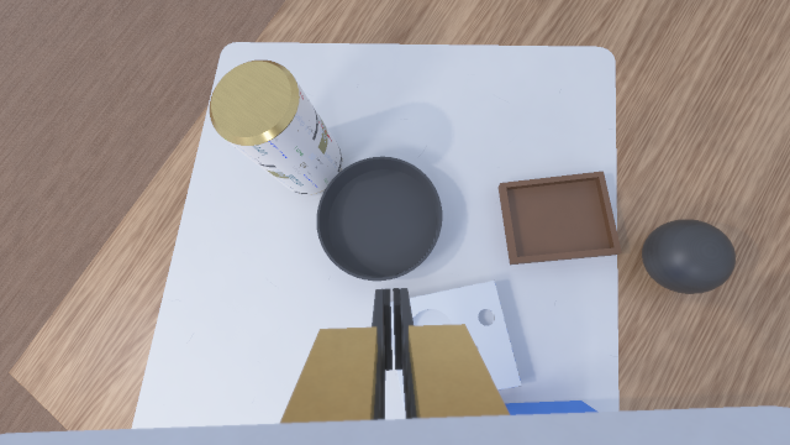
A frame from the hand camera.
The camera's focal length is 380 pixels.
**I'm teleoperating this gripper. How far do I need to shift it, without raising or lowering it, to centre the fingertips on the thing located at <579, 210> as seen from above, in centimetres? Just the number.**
14.2

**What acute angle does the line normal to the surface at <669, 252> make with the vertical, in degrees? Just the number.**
50

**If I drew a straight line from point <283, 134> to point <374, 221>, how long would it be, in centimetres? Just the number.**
12.3

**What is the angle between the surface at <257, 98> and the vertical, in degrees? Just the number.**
90

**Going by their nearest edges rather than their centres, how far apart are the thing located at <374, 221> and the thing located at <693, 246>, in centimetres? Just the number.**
15.9

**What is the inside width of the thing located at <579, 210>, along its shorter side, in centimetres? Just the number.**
6.2

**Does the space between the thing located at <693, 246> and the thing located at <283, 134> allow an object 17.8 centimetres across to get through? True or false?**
true

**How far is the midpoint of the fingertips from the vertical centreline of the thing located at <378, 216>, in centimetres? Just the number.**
9.0

